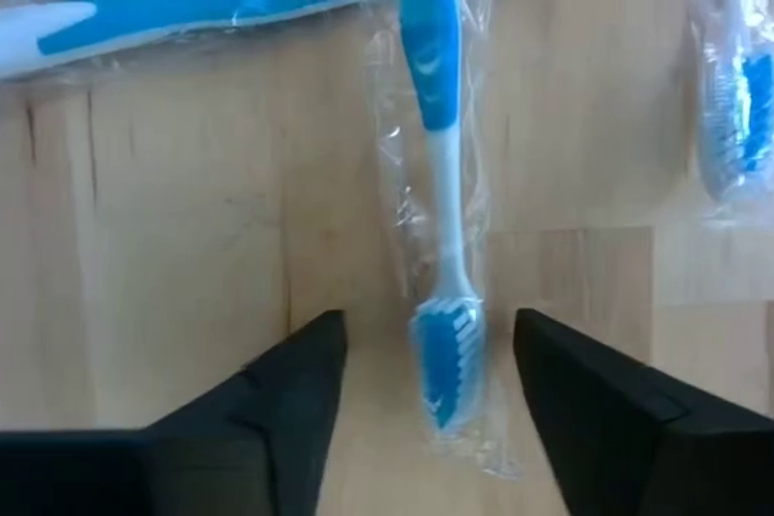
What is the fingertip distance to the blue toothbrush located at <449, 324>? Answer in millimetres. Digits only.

29

